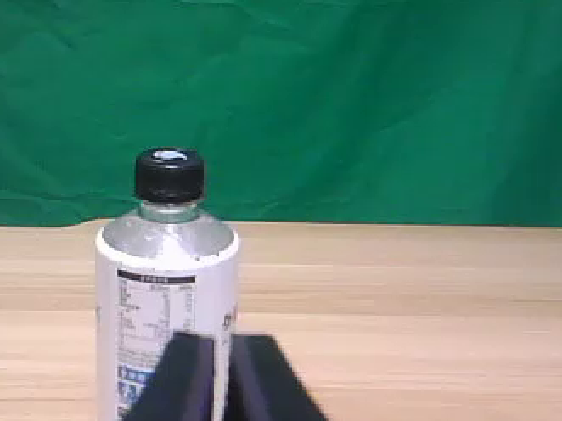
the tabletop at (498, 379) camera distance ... 574mm
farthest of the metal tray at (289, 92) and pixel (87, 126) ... no metal tray in this image
